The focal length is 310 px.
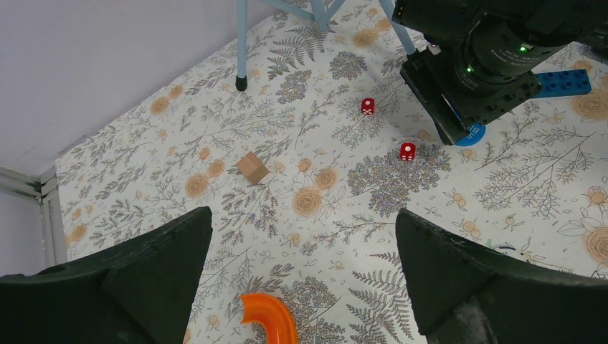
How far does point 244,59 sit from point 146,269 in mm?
454

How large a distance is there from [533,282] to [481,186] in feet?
1.131

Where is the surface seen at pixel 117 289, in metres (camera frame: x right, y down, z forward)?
(-0.047, 0.028, 0.076)

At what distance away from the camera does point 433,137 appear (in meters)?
0.404

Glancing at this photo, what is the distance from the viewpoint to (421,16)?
22.5cm

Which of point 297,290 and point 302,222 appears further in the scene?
point 302,222

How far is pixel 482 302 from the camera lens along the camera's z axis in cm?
7.5

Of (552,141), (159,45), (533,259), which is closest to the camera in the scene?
(533,259)

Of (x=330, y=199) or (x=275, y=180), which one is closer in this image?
(x=330, y=199)

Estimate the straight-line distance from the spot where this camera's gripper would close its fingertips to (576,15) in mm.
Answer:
186

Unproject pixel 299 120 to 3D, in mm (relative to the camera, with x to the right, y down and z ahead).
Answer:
(-9, -85, 474)

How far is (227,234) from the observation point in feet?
1.413

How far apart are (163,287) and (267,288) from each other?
1.001 ft

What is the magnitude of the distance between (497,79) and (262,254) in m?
0.321

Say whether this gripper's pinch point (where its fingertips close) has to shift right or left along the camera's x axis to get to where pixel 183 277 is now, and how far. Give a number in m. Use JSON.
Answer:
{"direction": "left", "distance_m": 0.044}

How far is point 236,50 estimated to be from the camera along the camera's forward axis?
575 mm

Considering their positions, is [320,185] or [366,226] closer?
[366,226]

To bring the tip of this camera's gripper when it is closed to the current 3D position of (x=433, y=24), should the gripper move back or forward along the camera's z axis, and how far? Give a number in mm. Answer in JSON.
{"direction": "forward", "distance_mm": 76}

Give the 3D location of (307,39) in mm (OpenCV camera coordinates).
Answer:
(4, -236, 535)

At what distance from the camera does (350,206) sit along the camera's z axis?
0.398 m

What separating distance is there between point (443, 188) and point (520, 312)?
13.29 inches

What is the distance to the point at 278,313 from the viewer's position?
1.168 ft

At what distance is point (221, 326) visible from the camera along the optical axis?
0.383 m

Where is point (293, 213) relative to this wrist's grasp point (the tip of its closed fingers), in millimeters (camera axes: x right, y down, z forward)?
(-14, 32, 267)

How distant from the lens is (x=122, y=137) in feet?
1.862

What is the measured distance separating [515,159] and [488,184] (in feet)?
0.150

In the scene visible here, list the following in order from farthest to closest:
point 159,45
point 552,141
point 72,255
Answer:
point 159,45 → point 72,255 → point 552,141
